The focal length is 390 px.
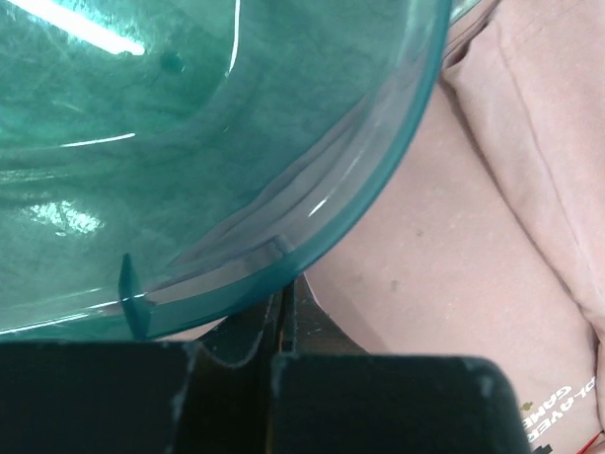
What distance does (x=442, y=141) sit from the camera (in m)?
0.194

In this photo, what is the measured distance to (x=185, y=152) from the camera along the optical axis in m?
0.159

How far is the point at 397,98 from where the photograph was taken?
180mm

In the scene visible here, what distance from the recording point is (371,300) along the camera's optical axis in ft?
0.697

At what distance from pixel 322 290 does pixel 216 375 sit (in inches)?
6.26

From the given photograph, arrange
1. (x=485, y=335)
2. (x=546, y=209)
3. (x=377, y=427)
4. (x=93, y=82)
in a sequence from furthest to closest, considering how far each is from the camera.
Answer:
(x=485, y=335)
(x=546, y=209)
(x=93, y=82)
(x=377, y=427)

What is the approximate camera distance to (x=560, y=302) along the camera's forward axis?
10.47 inches

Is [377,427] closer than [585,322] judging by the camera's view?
Yes

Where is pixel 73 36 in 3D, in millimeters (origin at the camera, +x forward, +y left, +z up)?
(135, 80, 67)

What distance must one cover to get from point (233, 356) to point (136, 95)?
0.118 m

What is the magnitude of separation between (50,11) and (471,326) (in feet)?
0.862

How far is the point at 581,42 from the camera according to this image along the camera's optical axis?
18.9cm

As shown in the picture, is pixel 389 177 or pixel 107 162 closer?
pixel 107 162

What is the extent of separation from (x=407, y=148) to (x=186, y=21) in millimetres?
111

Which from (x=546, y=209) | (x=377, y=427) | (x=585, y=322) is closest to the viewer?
(x=377, y=427)

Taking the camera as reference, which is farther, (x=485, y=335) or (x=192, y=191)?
(x=485, y=335)

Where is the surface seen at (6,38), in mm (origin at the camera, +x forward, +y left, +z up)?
(130, 99, 63)

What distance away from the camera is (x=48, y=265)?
157 millimetres

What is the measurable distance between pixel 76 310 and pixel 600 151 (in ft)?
0.942

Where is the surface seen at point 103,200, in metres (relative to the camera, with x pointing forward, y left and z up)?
(0.155, 0.080, 0.011)

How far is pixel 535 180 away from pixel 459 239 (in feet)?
0.174

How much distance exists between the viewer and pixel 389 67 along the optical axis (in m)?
0.174

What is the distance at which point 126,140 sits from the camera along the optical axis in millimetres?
151
